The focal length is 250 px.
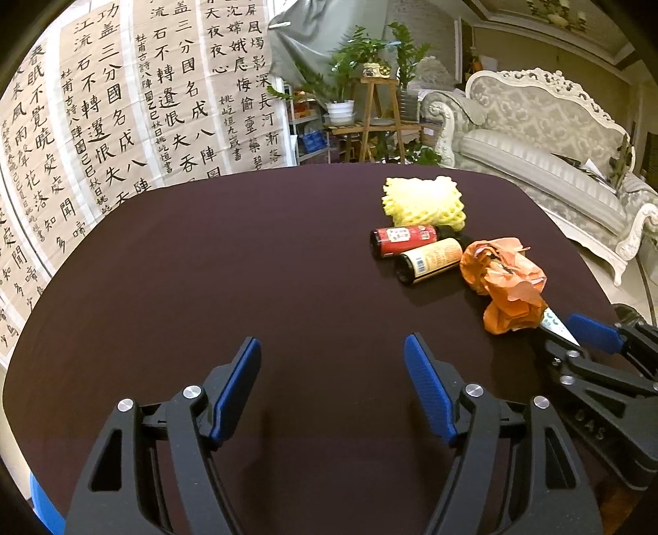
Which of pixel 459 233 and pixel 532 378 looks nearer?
pixel 532 378

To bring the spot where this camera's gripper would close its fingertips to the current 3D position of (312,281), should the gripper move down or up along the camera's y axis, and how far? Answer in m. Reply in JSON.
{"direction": "up", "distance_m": 0.032}

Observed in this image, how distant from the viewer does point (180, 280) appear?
200 millimetres

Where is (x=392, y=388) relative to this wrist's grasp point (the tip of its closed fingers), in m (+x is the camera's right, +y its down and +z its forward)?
(0.033, 0.026, -0.004)

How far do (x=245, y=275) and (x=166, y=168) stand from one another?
0.910 m

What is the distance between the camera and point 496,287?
11.8 centimetres

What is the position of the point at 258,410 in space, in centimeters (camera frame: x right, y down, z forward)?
(-4.1, 7.3, 12.1)

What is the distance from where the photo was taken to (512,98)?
1226mm

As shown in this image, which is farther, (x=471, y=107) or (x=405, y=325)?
(x=471, y=107)

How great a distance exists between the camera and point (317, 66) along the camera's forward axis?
37.25 inches

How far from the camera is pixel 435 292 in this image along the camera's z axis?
0.173 m

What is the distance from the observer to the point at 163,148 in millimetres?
711

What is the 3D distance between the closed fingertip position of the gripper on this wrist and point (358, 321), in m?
0.035

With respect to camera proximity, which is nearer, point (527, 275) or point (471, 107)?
point (527, 275)

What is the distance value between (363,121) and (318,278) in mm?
1307

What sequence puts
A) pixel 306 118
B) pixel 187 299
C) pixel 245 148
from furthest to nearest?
1. pixel 306 118
2. pixel 245 148
3. pixel 187 299

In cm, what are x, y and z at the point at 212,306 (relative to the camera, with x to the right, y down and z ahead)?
(-9.2, 2.2, 17.6)

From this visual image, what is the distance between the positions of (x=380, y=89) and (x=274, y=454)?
1599 mm

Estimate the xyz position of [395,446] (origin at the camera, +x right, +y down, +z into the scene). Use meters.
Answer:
(0.031, 0.084, 0.103)

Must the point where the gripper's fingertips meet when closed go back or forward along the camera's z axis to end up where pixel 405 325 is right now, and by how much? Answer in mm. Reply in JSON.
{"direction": "forward", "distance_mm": 25}

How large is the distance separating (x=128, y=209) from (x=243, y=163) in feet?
2.406

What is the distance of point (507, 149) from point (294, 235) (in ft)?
5.184

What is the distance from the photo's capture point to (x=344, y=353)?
145 millimetres

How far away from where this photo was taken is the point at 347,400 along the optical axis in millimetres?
124

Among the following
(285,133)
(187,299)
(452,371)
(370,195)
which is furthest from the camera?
(285,133)

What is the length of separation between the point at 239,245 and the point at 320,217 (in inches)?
3.38

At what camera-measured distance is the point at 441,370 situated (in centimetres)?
8.4
